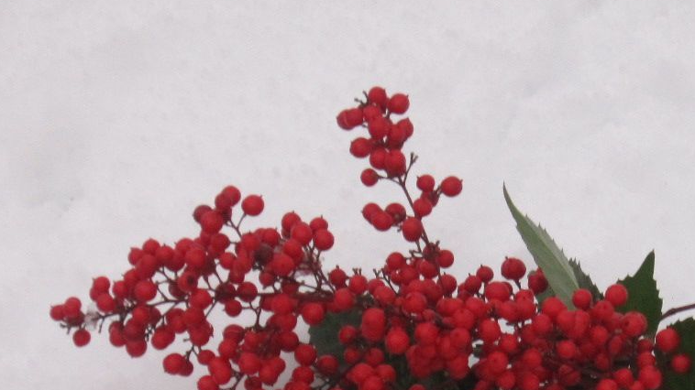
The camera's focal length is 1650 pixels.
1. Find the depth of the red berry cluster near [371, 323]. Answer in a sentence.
Its depth is about 42.9 centimeters.
